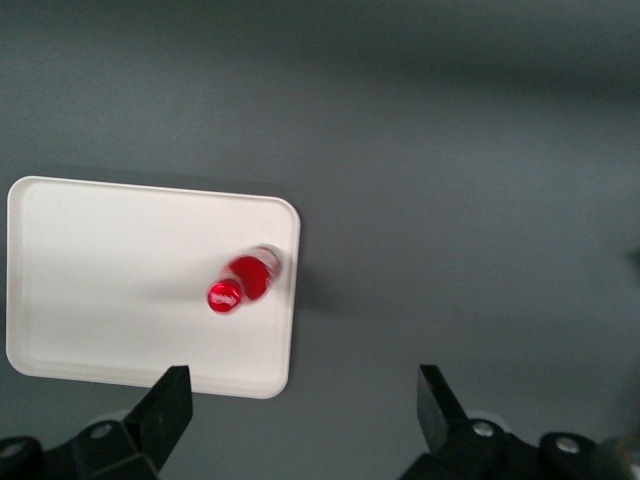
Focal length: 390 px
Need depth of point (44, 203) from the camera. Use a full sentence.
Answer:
The camera's distance to point (44, 203) comes out to 49.7 cm.
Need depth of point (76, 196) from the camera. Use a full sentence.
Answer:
The camera's distance to point (76, 196) comes out to 49.6 cm.
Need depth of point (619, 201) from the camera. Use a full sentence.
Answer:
The camera's distance to point (619, 201) comes out to 49.4 cm.
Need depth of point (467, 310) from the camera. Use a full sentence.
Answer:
The camera's distance to point (467, 310) comes out to 50.9 cm.
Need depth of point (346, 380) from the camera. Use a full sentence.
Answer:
The camera's distance to point (346, 380) comes out to 52.0 cm.
